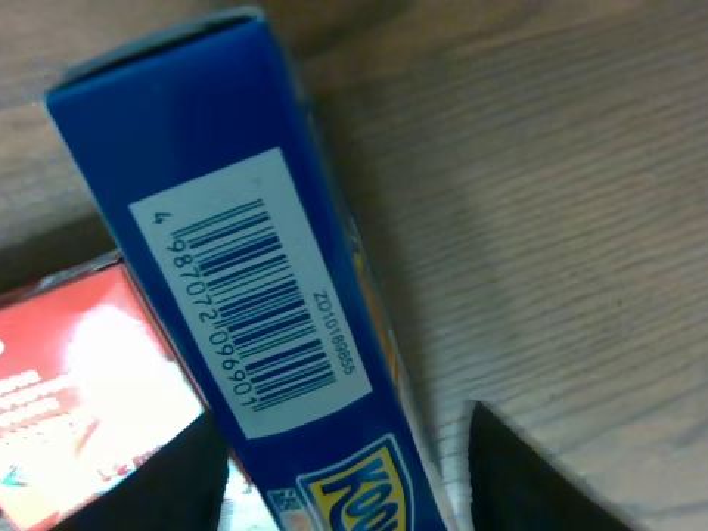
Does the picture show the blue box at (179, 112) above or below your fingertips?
In the picture, the blue box at (179, 112) is above the fingertips.
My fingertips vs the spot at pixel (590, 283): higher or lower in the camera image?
The fingertips are lower in the camera image.
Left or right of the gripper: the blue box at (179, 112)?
From what I can see, left.
